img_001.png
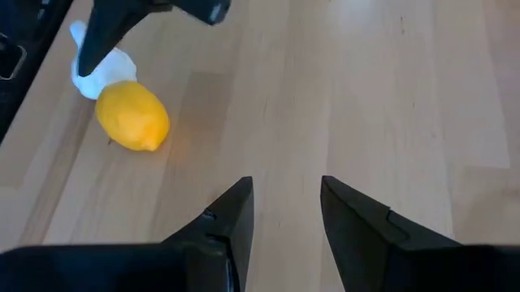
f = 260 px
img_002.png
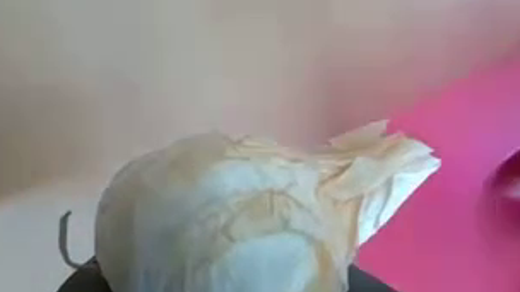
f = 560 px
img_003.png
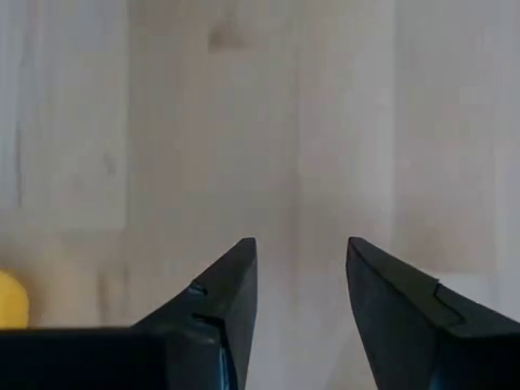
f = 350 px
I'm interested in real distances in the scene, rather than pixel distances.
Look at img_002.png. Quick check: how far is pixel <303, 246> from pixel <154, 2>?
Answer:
roughly 109 millimetres
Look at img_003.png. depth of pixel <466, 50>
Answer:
roughly 164 millimetres
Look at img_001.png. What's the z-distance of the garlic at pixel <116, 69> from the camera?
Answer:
roughly 246 millimetres
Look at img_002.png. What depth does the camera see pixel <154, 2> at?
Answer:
roughly 167 millimetres
